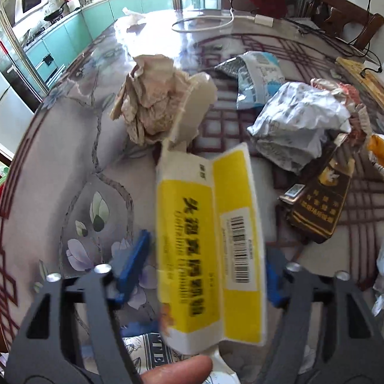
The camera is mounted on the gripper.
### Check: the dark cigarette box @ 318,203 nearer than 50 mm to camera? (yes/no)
No

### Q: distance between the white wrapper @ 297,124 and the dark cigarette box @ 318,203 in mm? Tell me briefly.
Around 62 mm, point to point.

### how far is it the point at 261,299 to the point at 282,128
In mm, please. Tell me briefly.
I'd say 103 mm.

